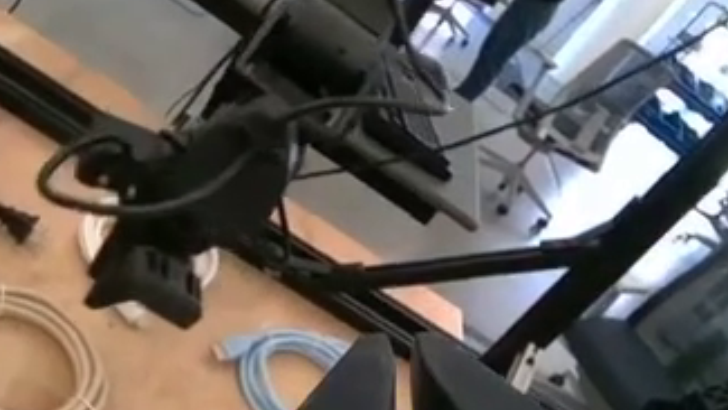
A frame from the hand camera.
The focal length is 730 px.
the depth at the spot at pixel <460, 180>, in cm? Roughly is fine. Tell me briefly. The estimated depth of the spot at pixel <460, 180> from the camera is 124cm.
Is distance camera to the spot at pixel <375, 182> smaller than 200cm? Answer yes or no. yes
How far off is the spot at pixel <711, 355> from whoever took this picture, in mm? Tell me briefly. The z-distance from the camera to the spot at pixel <711, 355> is 2848mm.
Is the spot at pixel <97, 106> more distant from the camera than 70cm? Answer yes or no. yes
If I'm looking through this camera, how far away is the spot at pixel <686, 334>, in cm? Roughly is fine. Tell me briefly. The spot at pixel <686, 334> sits 294cm from the camera.
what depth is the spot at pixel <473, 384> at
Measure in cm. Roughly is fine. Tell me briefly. The range from the camera to the spot at pixel <473, 384> is 9cm.
